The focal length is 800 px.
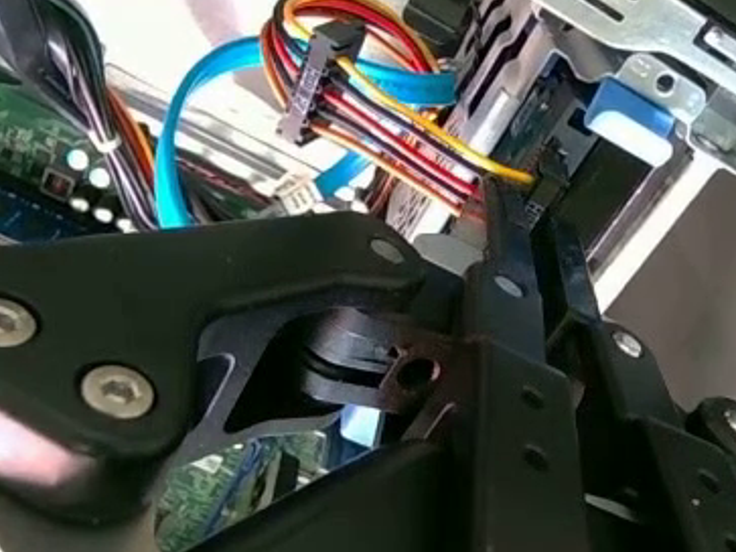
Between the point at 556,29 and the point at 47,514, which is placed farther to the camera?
the point at 556,29

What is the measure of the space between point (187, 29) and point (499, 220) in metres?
0.207

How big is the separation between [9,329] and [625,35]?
101 mm

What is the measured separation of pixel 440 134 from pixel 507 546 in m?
0.099

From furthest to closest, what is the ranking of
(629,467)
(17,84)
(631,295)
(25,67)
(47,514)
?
(17,84) → (631,295) → (25,67) → (629,467) → (47,514)

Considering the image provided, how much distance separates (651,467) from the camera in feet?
0.295

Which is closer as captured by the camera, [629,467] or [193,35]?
[629,467]

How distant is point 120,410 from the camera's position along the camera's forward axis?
71 millimetres

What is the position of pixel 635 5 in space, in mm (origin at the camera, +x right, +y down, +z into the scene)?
(43, -43, 125)

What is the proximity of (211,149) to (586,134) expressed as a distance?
20.3 centimetres

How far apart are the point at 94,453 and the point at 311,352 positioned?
44mm

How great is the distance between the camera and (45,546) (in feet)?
0.227

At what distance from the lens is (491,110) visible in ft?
0.528

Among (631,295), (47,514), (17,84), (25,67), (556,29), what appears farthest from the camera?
(17,84)

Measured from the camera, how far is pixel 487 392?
0.088m

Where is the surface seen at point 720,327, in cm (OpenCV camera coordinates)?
(10.1, 1.5, 22.0)

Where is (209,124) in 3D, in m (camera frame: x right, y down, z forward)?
(-0.061, -0.059, 0.323)

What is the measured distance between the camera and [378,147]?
0.158 m

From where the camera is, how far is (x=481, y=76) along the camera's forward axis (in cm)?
19.8

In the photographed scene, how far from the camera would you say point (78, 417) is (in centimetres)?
6.9

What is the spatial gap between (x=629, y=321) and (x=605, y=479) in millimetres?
195

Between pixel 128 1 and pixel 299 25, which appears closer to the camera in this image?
pixel 299 25

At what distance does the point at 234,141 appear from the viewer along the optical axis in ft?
1.064
